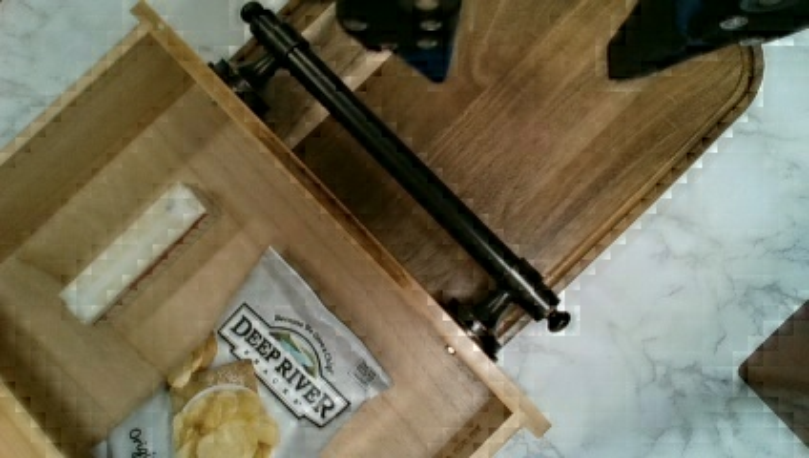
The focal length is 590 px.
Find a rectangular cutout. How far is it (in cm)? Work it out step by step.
Location: (134, 252)
Opposite edges: (71, 312), (195, 191)
Apparent span = √((195 − 71)² + (312 − 191)²) = 173 px
Physical span ≈ 11.5 cm
Distance = focal length × physical span / apparent span = 590 × 11.5 / 173 = 39.2 cm
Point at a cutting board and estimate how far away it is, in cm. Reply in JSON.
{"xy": [573, 144], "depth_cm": 45.0}
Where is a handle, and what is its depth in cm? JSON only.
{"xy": [401, 166], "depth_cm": 38.5}
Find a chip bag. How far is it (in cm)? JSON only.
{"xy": [258, 380], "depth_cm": 39.3}
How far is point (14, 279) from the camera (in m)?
0.44
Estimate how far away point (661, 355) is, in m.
0.44
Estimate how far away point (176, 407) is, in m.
0.39
